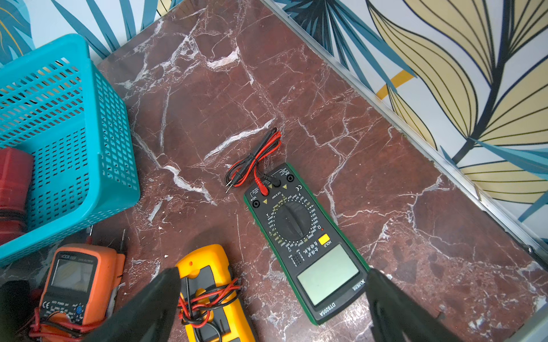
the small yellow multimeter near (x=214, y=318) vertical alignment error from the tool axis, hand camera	15.3 cm down
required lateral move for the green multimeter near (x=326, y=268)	right
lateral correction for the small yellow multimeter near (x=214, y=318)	left
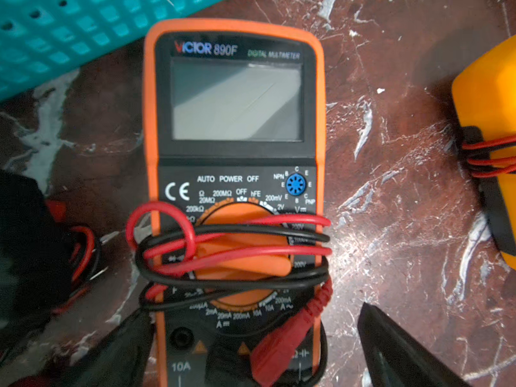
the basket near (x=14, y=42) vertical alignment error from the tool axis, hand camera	9.9 cm up
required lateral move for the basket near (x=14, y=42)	left
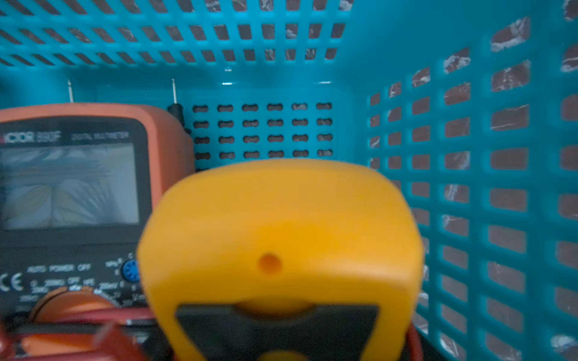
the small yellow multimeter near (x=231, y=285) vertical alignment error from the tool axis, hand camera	4.8 cm up
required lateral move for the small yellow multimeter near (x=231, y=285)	left
